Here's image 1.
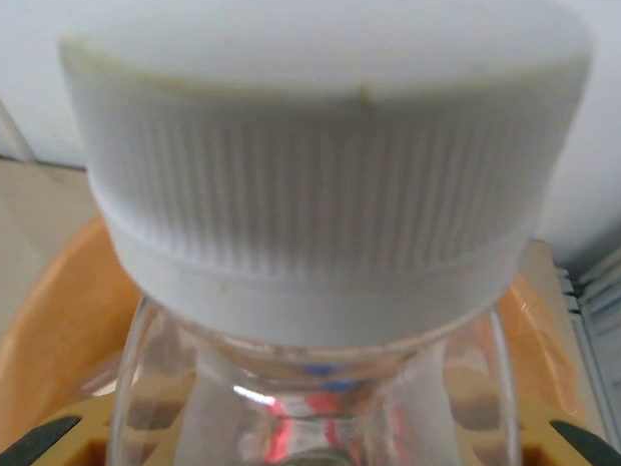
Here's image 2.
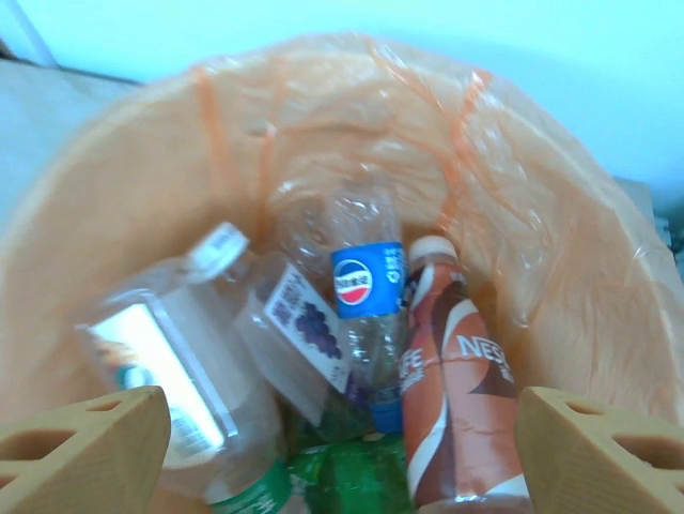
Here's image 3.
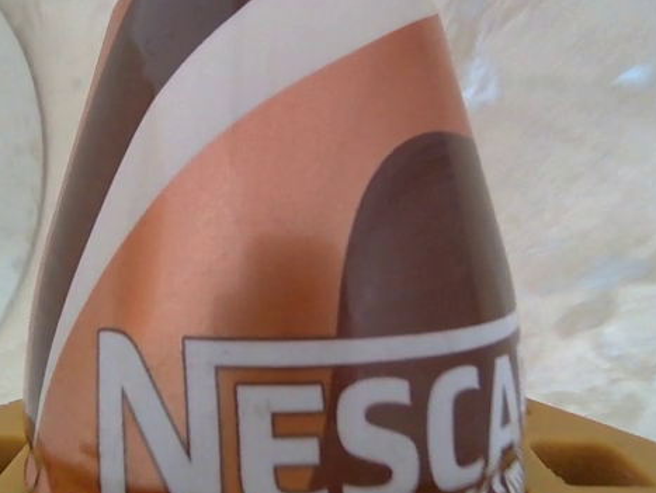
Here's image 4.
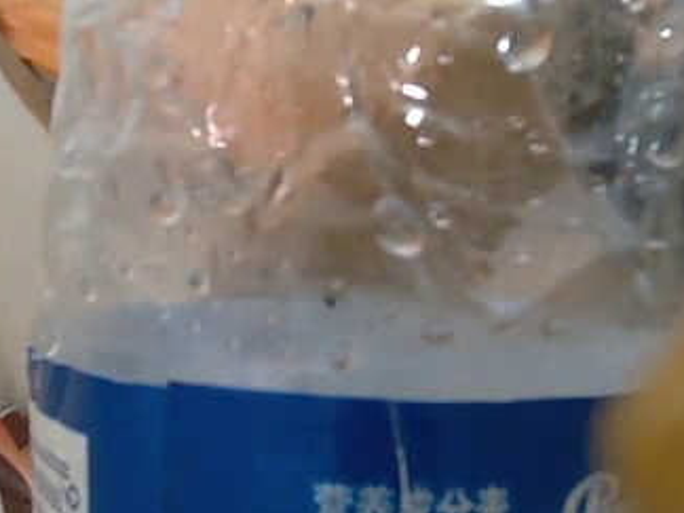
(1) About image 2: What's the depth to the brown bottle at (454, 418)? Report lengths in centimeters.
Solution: 18.6 cm
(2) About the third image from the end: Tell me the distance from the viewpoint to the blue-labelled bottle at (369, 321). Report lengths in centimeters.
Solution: 24.4 cm
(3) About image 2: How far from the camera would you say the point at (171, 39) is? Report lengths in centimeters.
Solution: 52.0 cm
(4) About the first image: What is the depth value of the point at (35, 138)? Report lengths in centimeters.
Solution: 61.2 cm
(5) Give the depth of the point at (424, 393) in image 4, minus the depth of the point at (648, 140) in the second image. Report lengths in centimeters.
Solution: -45.8 cm
